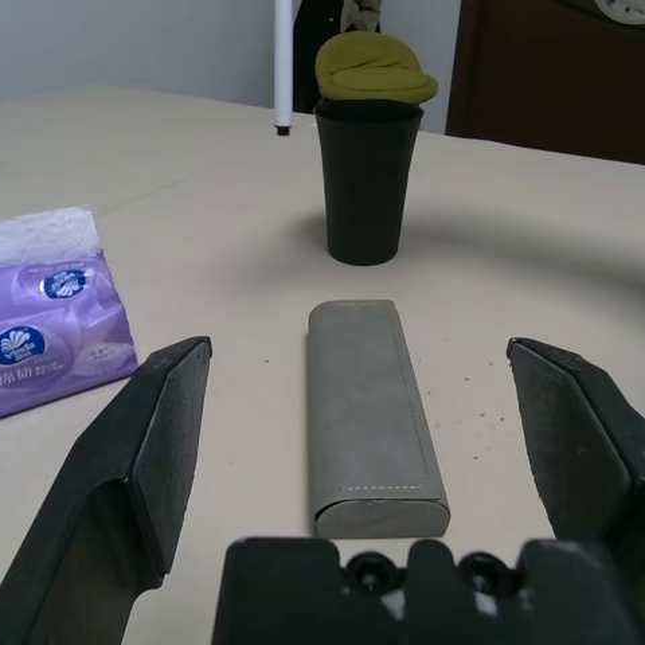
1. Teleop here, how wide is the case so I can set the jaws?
Around 0.058 meters, I'd say.
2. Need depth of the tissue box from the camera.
Depth: 0.269 meters.
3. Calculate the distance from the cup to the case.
I'd say 0.198 meters.
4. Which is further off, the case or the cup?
The cup lies farther out.
